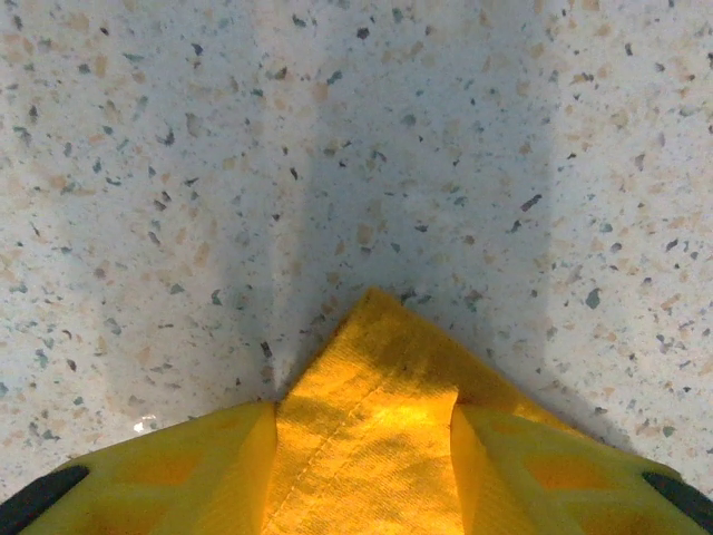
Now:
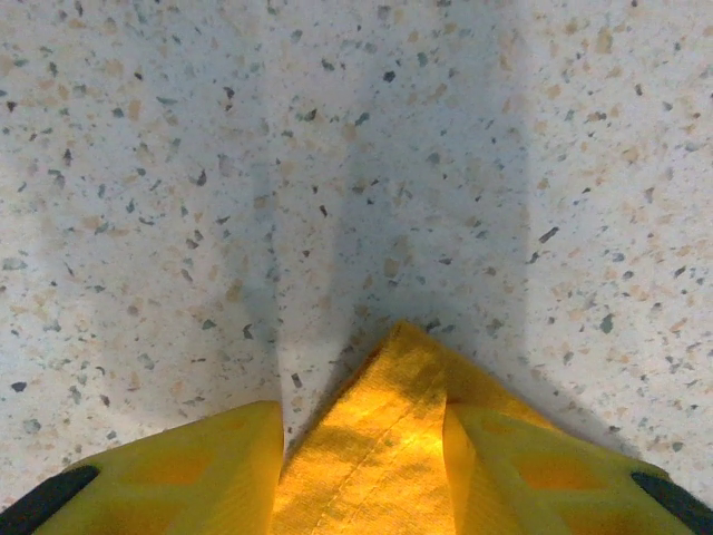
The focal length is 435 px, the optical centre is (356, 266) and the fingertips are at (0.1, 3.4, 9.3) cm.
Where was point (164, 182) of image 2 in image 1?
[131, 141]
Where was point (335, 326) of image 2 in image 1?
[306, 293]
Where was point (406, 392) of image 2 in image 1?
[375, 364]
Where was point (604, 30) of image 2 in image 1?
out of view
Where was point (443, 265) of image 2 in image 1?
[419, 232]
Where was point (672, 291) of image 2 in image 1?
[663, 265]
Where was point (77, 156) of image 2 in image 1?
[43, 113]
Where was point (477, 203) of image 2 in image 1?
[455, 167]
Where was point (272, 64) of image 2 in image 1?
[241, 19]
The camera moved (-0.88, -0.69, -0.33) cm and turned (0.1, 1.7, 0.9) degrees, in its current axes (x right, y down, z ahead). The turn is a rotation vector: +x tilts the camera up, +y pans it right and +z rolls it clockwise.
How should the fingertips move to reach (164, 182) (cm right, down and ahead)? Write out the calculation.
Match in image 1: (131, 141)
Lens distortion: small
Corrected for the turn = (131, 141) rotated by (-0.1, -1.7, -0.9) degrees = (113, 144)
Shift in x = 113 - 164 = -51 px
Pixels from centre = 113 - 356 = -243 px
Depth = (focal length * move right - pixels from centre * move ahead) / shift = (435 * (-0.88) - (-243) * (-0.33)) / (-51) = (-382.8 - 80.19) / (-51) = -462.99 / (-51) = 9.1 cm
Right of the camera = (x - centre x) * depth / focal length = (164 - 356) * 9.1 / 435 = -4.0 cm
Down from the camera = (y - centre y) * depth / focal length = (182 - 266) * 9.1 / 435 = -1.8 cm
From the fingertips = (right, down, depth) - fingertips = (-4.0, -1.8, 9.1) - (0.1, 3.4, 9.3) = (-4.1, -5.2, -0.2) cm
Between the fingers? no
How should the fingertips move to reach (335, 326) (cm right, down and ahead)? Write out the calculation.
Match in image 1: (306, 293)
Lens distortion: small
Corrected for the turn = (306, 293) rotated by (-0.1, -1.7, -0.9) degrees = (293, 295)
Shift in x = 293 - 335 = -42 px
Pixels from centre = 293 - 356 = -63 px
Depth = (focal length * move right - pixels from centre * move ahead) / shift = (435 * (-0.88) - (-63) * (-0.33)) / (-42) = (-382.8 - 20.79) / (-42) = -403.59 / (-42) = 9.6 cm
Right of the camera = (x - centre x) * depth / focal length = (335 - 356) * 9.6 / 435 = -0.5 cm
Down from the camera = (y - centre y) * depth / focal length = (326 - 266) * 9.6 / 435 = 1.3 cm
From the fingertips = (right, down, depth) - fingertips = (-0.5, 1.3, 9.6) - (0.1, 3.4, 9.3) = (-0.6, -2.1, 0.3) cm
Between the fingers? maybe
